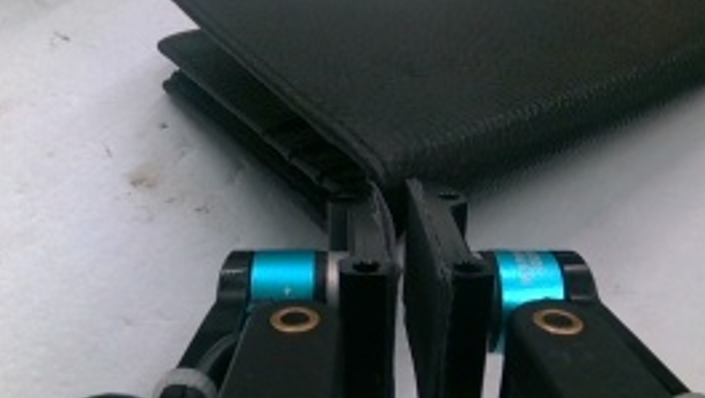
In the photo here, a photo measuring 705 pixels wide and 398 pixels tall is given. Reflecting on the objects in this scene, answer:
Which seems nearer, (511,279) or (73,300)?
(511,279)

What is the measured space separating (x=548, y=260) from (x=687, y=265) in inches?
4.18

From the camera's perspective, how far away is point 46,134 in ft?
0.503

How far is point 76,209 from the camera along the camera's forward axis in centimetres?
14.2

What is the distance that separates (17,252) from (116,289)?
2.5 cm

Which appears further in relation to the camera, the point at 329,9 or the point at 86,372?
the point at 329,9

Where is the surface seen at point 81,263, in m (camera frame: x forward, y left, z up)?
(0.134, 0.064, -0.015)

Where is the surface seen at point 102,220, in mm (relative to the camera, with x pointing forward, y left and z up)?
(142, 62, -5)

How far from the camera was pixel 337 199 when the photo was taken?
0.344ft

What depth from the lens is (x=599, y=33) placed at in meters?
0.177

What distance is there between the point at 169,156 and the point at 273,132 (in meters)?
0.034

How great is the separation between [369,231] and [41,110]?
0.371 feet

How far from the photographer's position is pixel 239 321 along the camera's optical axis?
81mm

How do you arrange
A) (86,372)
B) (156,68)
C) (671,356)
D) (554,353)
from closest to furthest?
(554,353) < (86,372) < (671,356) < (156,68)

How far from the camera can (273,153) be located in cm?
15.3

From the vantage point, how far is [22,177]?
14.5 centimetres

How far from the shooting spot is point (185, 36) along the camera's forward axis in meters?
0.175

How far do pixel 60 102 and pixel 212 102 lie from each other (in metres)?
0.042

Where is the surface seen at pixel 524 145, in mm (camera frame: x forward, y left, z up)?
(134, -39, 12)

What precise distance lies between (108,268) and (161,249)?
1.3 centimetres

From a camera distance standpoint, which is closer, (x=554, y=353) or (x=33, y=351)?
(x=554, y=353)

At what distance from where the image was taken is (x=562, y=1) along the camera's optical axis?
189 millimetres

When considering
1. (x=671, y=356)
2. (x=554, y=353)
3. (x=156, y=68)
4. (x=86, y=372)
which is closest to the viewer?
(x=554, y=353)
